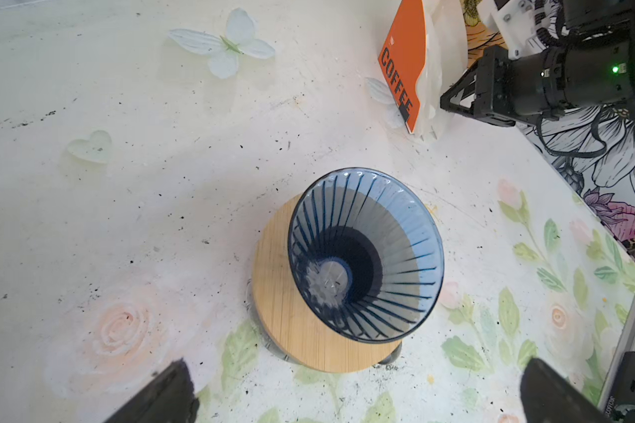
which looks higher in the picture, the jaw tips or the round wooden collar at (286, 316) the round wooden collar at (286, 316)
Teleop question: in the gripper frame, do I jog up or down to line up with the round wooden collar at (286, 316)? down
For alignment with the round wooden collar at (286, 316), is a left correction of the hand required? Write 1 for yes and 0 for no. 1
